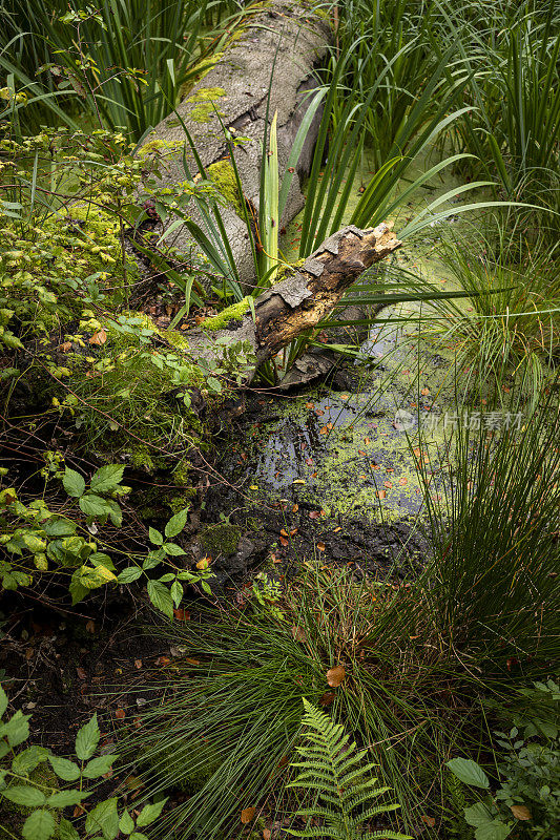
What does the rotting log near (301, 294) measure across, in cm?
About 17.5 cm
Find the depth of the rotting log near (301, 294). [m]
About 2.311 m
